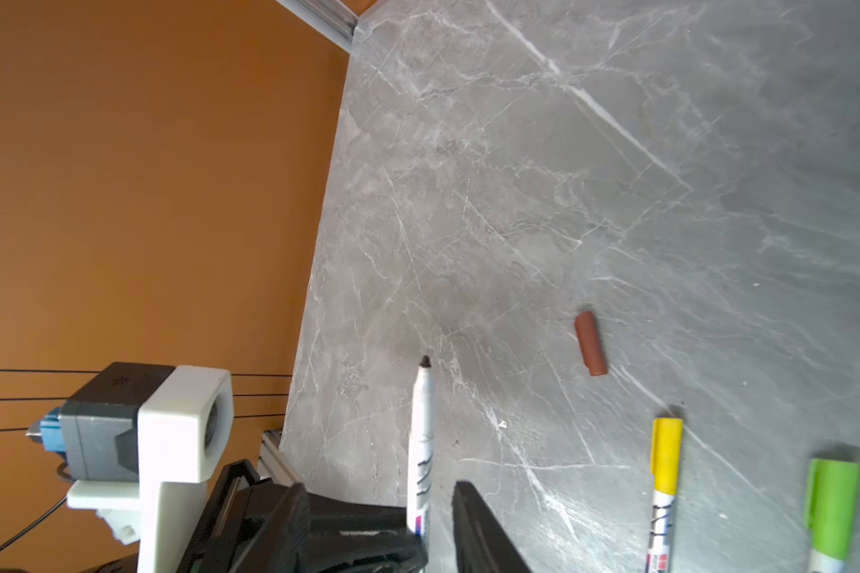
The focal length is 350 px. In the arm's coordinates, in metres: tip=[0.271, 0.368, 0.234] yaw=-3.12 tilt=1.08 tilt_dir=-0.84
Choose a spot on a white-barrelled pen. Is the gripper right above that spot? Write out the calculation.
White-barrelled pen: pixel (421, 447)
Spot straight below the gripper: (635, 440)
Error right in the image ≈ -0.027 m
Error up in the image ≈ 0.008 m, ignoring height (the point only appears below the landing spot because of the viewpoint)
Image right, in the arm's axes = (cos(yaw), sin(yaw)) = (cos(-3.12), sin(-3.12)) = (-1.000, -0.022)
Image up, in the arm's axes = (-sin(yaw), cos(yaw)) = (0.022, -1.000)
Move = error right × image right + error up × image up = -0.027 × (-1.000, -0.022) + 0.008 × (0.022, -1.000) = (0.027, -0.007) m
Target = tip + move = (0.271, 0.368) + (0.027, -0.007) = (0.298, 0.361) m
Length of the move = √(0.027² + (-0.007)²) = 0.028 m
Lined up (within 0.02 m)? 0.028 ≥ 0.02, so no
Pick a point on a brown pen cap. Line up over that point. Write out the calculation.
Brown pen cap: pixel (590, 342)
Spot straight below the gripper: (635, 440)
Error right in the image ≈ -0.014 m
Error up in the image ≈ 0.061 m
Image right, in the arm's axes = (cos(yaw), sin(yaw)) = (cos(-3.12), sin(-3.12)) = (-1.000, -0.022)
Image up, in the arm's axes = (-sin(yaw), cos(yaw)) = (0.022, -1.000)
Move = error right × image right + error up × image up = -0.014 × (-1.000, -0.022) + 0.061 × (0.022, -1.000) = (0.015, -0.061) m
Target = tip + move = (0.271, 0.368) + (0.015, -0.061) = (0.286, 0.307) m
Length of the move = √(0.015² + (-0.061)²) = 0.063 m
Lined up to begin with (within 0.02 m)? 0.063 ≥ 0.02, so no
